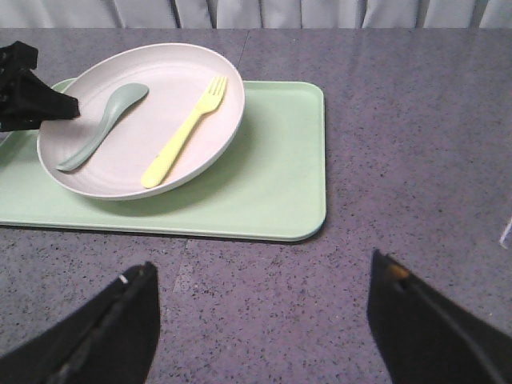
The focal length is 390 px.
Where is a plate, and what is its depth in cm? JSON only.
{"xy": [177, 71], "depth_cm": 51.5}
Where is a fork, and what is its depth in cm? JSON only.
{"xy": [209, 103], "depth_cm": 48.3}
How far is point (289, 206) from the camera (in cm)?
38.9
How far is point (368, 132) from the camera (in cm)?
47.2
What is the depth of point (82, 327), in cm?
8.0
